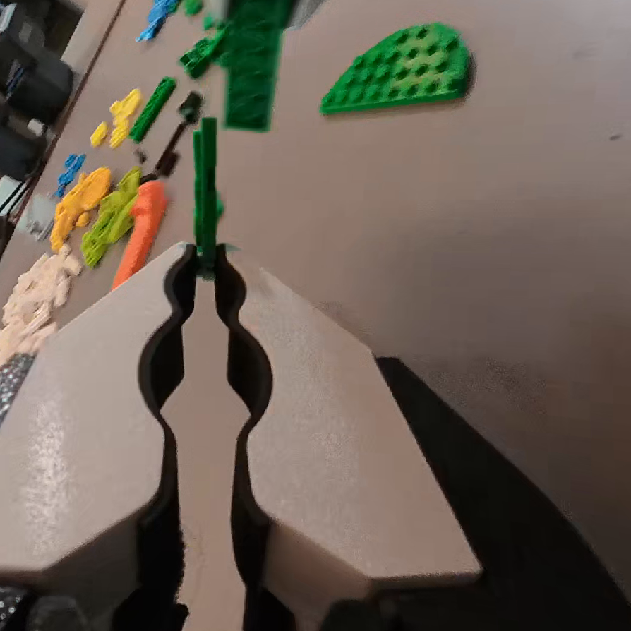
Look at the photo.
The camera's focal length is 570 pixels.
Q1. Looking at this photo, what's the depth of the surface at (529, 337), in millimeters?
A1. 146 mm

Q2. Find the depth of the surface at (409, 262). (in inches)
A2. 7.0 in

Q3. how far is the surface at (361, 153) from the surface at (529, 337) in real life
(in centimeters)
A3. 9.7 cm

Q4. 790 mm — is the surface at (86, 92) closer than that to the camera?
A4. yes

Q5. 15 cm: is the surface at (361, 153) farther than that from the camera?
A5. yes

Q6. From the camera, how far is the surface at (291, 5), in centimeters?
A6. 15.2 cm

